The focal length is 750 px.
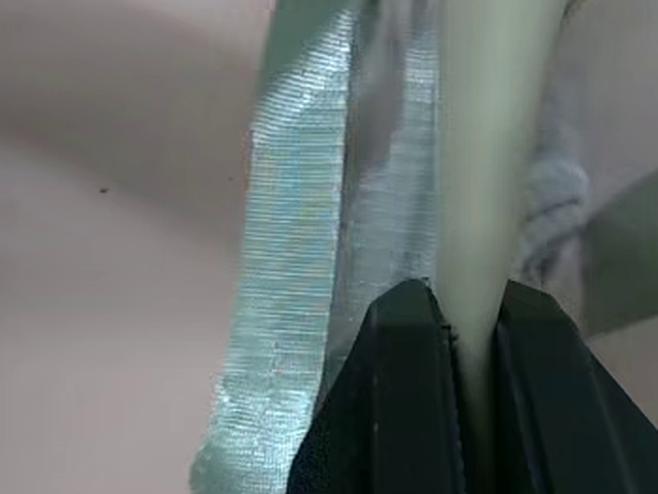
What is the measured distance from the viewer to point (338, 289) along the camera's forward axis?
0.404 ft

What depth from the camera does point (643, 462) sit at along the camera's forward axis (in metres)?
0.063

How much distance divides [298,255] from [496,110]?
0.194 ft

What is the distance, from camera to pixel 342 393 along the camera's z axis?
7.1 cm

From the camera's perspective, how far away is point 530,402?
6.6 cm

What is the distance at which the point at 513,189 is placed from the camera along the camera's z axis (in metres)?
0.077

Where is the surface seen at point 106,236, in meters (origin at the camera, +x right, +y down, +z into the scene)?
(-0.080, -0.004, 0.275)

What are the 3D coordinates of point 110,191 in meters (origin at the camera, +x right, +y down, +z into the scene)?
(-0.081, -0.021, 0.281)

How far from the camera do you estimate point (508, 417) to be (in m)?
0.068

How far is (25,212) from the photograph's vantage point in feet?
0.921

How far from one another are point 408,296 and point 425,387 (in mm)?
13

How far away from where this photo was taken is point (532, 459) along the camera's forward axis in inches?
2.46

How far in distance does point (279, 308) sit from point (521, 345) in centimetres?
6.1

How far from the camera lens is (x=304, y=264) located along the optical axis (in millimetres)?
127

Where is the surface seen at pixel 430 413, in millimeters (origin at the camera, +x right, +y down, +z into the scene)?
(9, 15, 65)

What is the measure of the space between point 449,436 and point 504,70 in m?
0.037

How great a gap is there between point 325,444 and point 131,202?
0.742ft

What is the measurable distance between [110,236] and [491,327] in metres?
0.221
